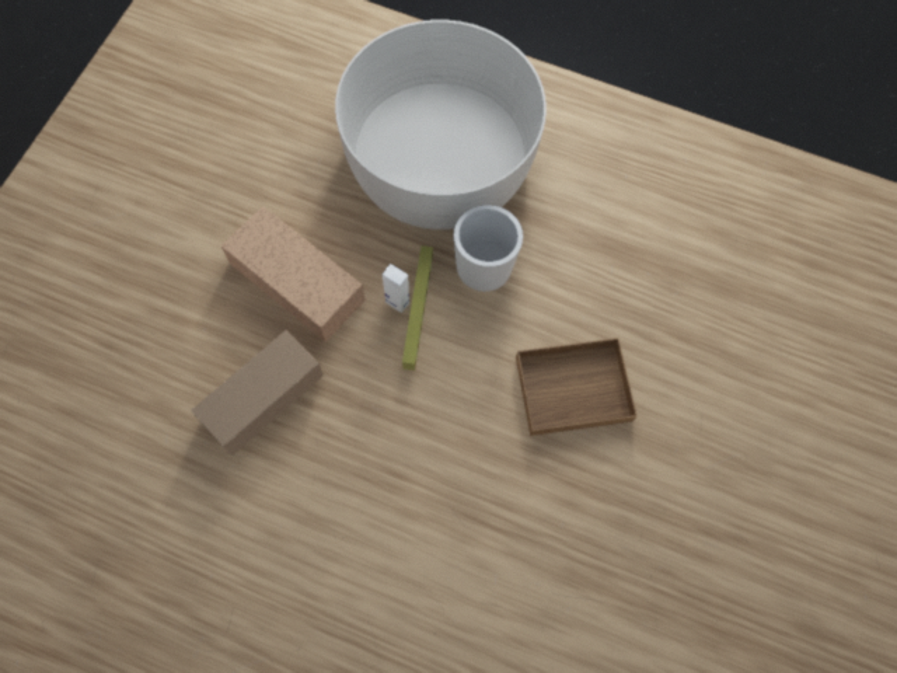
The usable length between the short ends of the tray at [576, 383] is 5in.
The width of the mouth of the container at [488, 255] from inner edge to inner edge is 3in.
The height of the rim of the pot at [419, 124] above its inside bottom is 4in.
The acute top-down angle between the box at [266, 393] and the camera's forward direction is 42°.
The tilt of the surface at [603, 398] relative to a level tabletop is 0°.
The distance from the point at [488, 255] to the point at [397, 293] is 5in.
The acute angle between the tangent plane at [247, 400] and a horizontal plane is 0°.
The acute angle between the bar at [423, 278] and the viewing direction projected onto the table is 4°.
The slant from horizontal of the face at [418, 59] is 82°.
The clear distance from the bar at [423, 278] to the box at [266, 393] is 4in.
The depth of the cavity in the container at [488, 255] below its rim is 3in.
